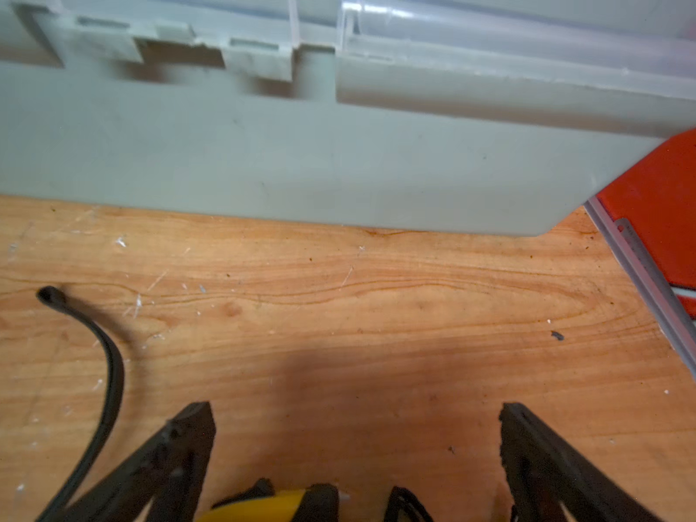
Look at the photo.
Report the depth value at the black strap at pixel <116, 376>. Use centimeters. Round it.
14
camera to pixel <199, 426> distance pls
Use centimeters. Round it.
9
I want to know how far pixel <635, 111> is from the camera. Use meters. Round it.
0.11
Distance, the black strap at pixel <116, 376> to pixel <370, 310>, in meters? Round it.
0.12
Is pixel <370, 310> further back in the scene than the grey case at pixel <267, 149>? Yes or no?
yes
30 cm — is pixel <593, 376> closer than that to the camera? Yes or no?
yes
